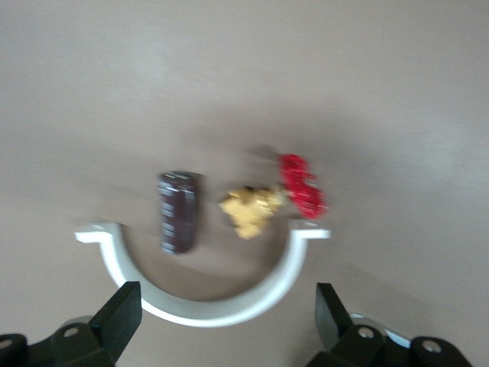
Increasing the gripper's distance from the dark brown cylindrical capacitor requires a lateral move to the right.
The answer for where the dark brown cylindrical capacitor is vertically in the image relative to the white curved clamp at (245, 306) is up.
